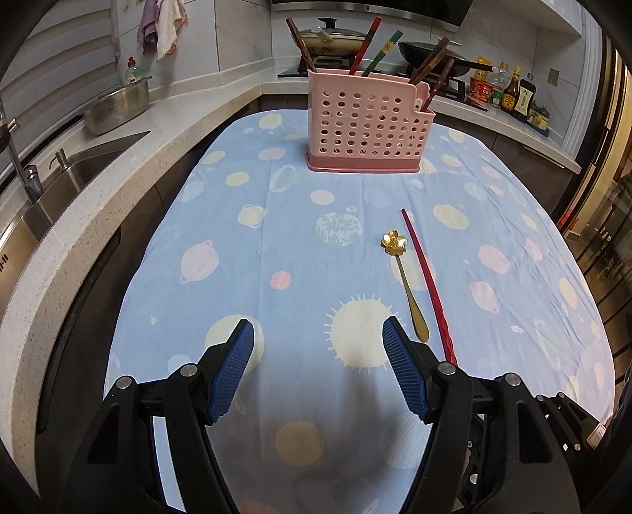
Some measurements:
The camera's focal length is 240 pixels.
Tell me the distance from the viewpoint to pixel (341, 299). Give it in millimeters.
208 mm
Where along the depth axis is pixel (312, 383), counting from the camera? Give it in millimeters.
161 mm
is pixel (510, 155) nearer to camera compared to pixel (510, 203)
nope
